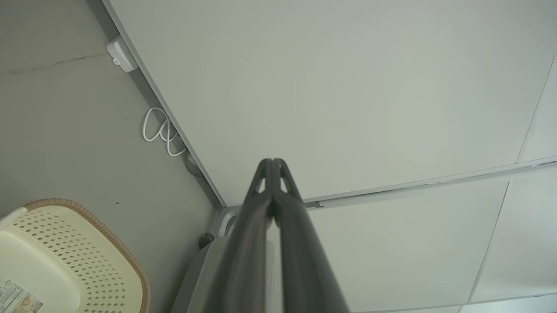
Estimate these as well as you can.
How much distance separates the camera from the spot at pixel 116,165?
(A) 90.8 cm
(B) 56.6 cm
B
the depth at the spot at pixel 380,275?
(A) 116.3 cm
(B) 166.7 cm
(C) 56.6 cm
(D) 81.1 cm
A
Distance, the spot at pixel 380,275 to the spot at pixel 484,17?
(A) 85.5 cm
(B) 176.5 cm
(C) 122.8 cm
C
